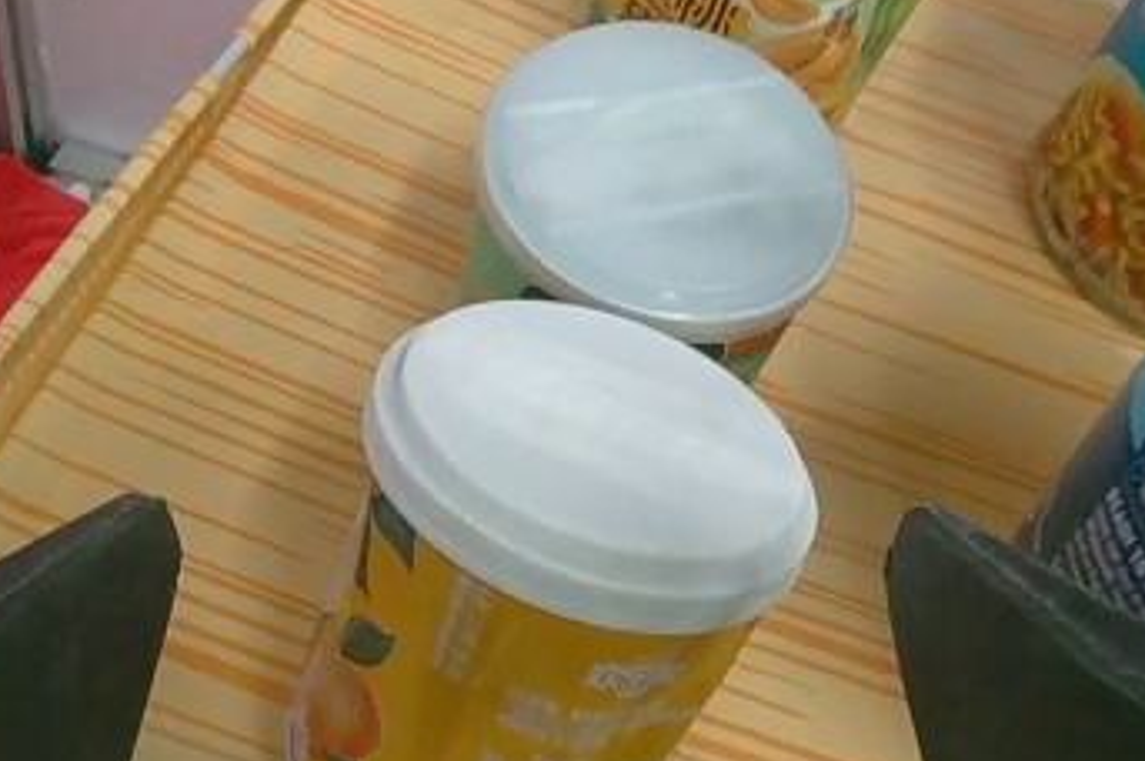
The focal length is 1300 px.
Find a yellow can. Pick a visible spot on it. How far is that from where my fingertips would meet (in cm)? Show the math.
Where the fingertips would meet: at (518, 534), depth ~ 14.9 cm
Yellow can: at (589, 519), depth ~ 16.4 cm
Ahead = object depth - fingertip depth = 16.4 - 14.9 = 1.5 cm
Right of the fingertips ~ 0.9 cm
Down from the fingertips ~ 0.0 cm
Distance = sqrt(ahead**2 + right**2 + down**2) = sqrt(1.5**2 + 0.9**2 + 0.0**2) = 1.7 cm
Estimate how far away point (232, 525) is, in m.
0.24
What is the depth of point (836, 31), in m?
0.29
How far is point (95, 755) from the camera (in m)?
0.13
